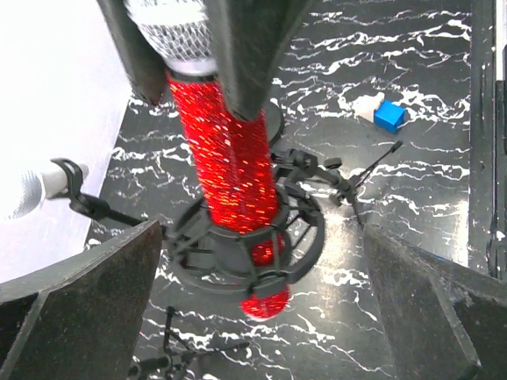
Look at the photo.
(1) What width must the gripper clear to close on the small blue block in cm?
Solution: 4.6
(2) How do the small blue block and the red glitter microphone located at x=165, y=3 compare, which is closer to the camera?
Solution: red glitter microphone
